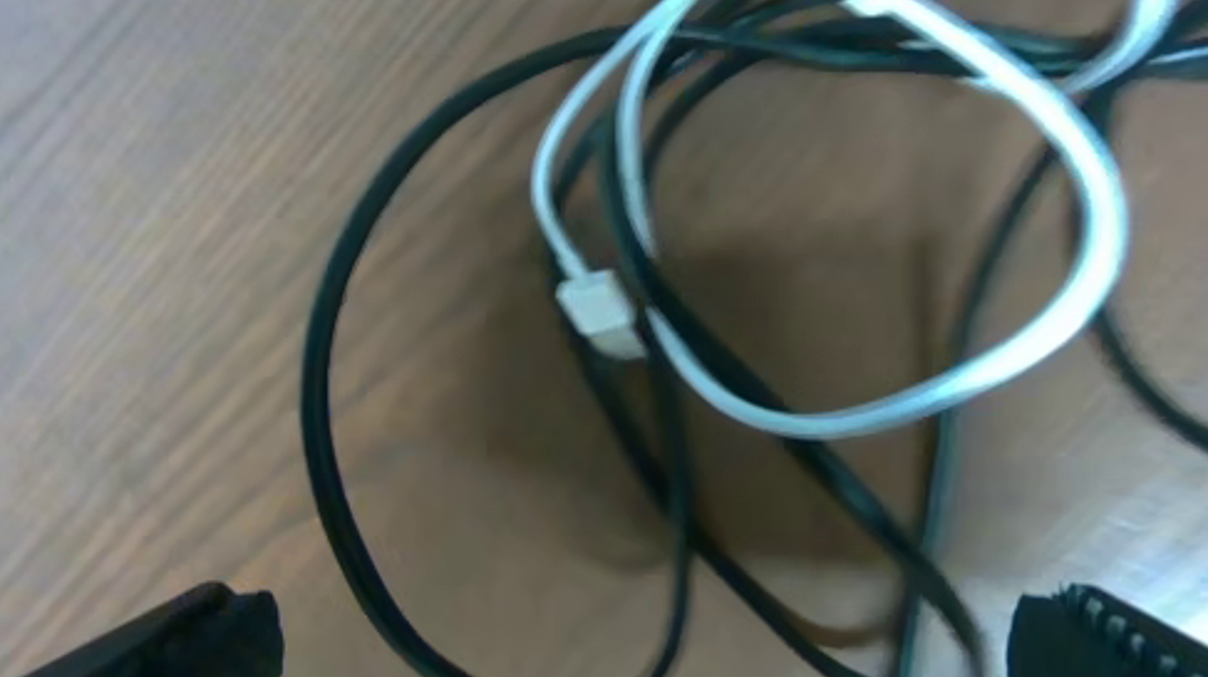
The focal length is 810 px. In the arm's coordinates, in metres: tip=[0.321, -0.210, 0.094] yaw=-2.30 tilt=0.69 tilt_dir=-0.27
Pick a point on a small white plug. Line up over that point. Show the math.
Small white plug: pixel (591, 296)
Spot straight below the gripper: (792, 553)
Offset right in the image ≈ -0.043 m
Offset up in the image ≈ 0.061 m
Image right, in the arm's axes = (cos(yaw), sin(yaw)) = (cos(-2.30), sin(-2.30)) = (-0.666, -0.746)
Image up, in the arm's axes = (-sin(yaw), cos(yaw)) = (0.746, -0.666)
Move = offset right × image right + offset up × image up = -0.043 × (-0.666, -0.746) + 0.061 × (0.746, -0.666) = (0.074, -0.009) m
New position = tip + move = (0.321, -0.210) + (0.074, -0.009) = (0.395, -0.219) m
Length of the move = √(0.074² + (-0.009)²) = 0.075 m
Lined up before moving (within 0.02 m)? 0.075 ≥ 0.02, so no
